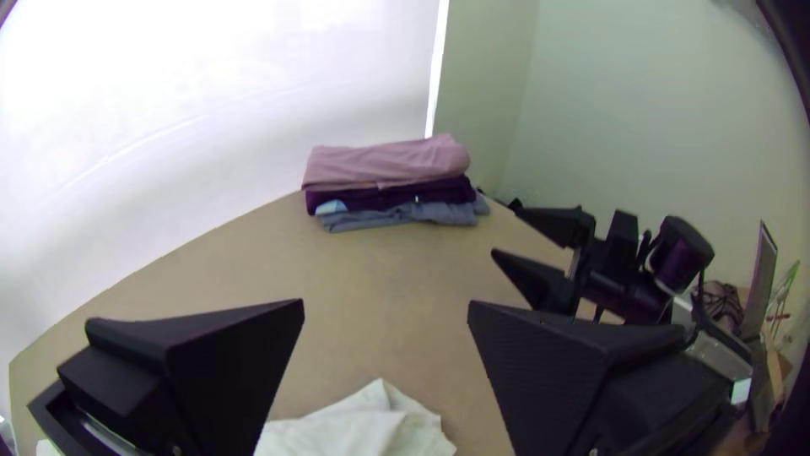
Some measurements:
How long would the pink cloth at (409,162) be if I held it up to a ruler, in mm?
296mm
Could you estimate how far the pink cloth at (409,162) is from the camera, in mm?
521mm
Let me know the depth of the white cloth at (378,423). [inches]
10.3in
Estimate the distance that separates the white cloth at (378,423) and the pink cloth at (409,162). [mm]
424mm
